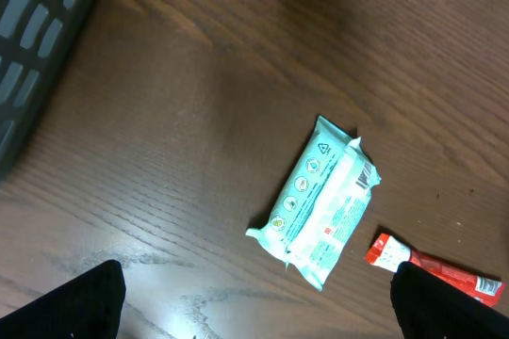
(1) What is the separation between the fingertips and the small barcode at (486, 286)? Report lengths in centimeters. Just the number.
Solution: 32.3
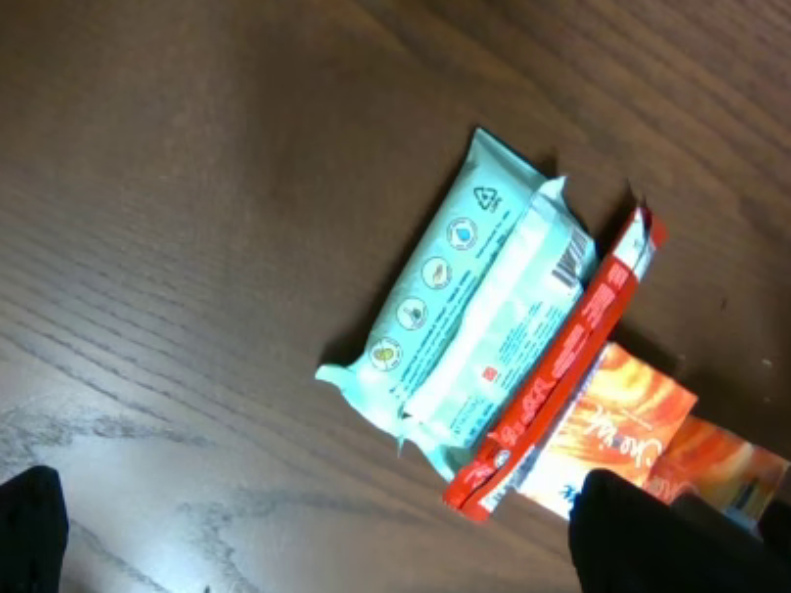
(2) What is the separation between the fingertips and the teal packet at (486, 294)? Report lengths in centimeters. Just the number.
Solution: 17.5
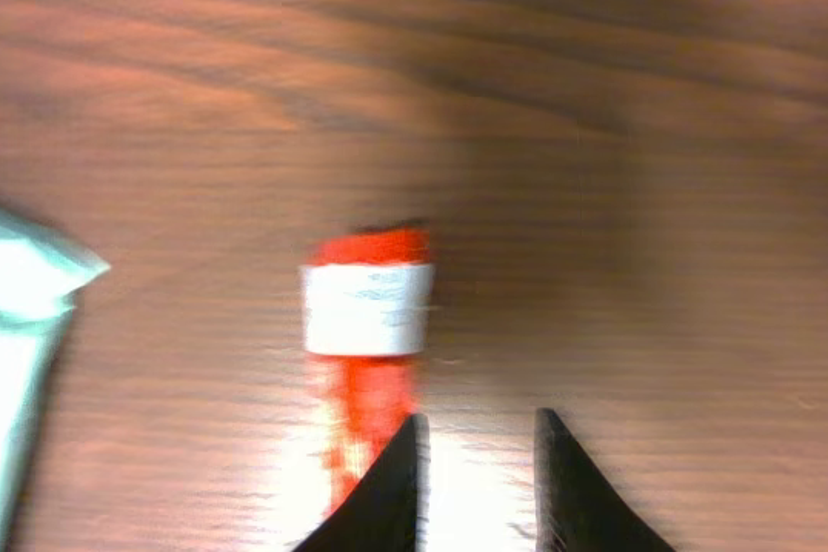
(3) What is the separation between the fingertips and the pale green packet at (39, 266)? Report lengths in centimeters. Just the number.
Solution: 14.1
